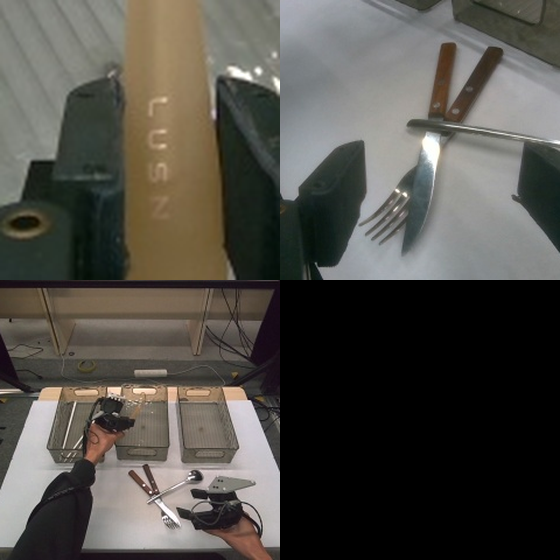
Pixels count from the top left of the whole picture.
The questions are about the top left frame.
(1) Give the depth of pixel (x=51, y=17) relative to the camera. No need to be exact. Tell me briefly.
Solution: About 0.22 m from the camera.
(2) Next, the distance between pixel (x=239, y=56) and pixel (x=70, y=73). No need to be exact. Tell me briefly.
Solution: 0.06 m
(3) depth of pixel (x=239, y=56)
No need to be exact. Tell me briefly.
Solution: That's 0.23 m.
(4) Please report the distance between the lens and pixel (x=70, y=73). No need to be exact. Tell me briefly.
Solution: Roughly 0.21 m.
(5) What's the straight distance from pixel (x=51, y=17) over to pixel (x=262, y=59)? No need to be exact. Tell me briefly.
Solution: Roughly 0.08 m.
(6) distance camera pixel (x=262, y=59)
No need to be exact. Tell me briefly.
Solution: Depth: 0.23 m.
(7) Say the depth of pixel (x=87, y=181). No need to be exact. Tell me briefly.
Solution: It's about 0.07 m away.
